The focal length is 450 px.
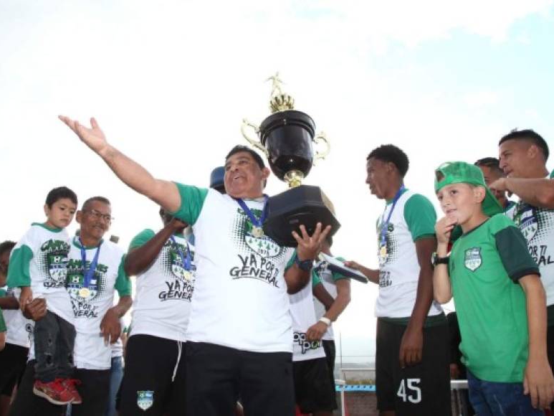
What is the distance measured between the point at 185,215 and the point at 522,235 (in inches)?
77.1

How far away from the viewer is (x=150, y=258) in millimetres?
3638

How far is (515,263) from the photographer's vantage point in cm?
241

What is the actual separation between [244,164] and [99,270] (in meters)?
2.30

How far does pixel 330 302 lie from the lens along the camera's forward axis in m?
4.92

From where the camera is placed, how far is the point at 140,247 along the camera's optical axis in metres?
3.66

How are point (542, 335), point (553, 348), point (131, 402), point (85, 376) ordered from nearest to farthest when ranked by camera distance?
point (542, 335) → point (553, 348) → point (131, 402) → point (85, 376)

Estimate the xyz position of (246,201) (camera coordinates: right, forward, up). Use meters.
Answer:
(-0.20, 2.96, 0.04)

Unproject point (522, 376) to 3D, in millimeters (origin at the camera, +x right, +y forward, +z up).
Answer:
(1290, 2361, -885)

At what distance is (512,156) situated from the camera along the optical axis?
3.37 meters

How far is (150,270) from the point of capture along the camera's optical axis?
3986mm

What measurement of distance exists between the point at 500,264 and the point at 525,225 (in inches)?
33.4

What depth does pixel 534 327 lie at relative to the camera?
7.56 feet

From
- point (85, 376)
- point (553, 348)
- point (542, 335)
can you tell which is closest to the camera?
point (542, 335)

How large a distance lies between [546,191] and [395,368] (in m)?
1.52

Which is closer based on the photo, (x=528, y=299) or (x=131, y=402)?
(x=528, y=299)

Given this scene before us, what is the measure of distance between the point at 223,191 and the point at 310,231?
6.39ft

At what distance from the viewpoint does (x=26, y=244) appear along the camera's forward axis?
424 centimetres

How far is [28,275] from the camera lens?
4.12 m

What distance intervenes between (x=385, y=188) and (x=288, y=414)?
2098 mm

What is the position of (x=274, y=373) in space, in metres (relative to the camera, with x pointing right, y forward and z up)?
(-0.01, 2.47, -0.91)

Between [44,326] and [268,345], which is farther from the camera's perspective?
[44,326]

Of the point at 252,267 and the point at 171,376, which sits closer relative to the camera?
the point at 252,267
